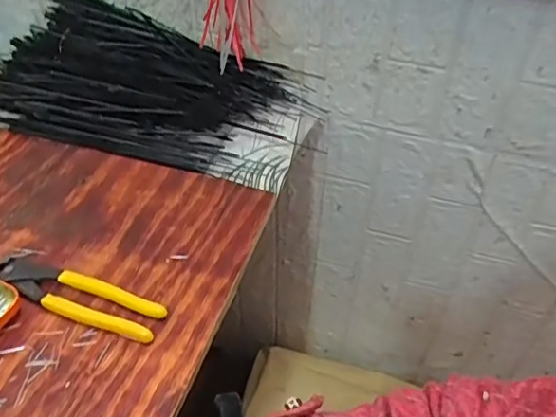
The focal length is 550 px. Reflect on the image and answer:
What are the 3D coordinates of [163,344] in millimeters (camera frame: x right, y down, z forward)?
(-98, 116, 468)

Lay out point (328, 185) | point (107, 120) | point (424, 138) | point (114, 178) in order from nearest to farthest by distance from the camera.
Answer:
point (114, 178)
point (107, 120)
point (424, 138)
point (328, 185)

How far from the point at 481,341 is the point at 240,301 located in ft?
1.620

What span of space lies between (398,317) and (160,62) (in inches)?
26.29

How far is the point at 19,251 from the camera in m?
0.546

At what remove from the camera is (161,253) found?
0.549 metres

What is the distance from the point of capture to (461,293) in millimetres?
982

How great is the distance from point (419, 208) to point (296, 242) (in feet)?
0.820

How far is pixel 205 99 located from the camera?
70.9cm

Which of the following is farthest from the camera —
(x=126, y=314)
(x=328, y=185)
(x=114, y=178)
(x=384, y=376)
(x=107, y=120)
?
(x=384, y=376)

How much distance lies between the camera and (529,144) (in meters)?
0.749

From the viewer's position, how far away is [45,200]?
60.0 centimetres

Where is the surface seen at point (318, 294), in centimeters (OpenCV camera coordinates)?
(8.2, 17.4, 112.1)

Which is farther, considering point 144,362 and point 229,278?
point 229,278

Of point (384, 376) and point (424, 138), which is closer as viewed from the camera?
point (424, 138)

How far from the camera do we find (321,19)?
0.732 meters

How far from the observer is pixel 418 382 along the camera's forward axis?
117.3 centimetres

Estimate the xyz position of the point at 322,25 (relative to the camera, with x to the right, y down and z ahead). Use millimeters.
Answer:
(59, -245, 733)

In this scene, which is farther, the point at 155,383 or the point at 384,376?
the point at 384,376

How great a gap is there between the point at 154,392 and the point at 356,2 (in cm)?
52.8

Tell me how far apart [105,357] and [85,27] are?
502mm

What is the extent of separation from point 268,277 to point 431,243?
1.155 ft

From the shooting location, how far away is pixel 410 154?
0.823 meters
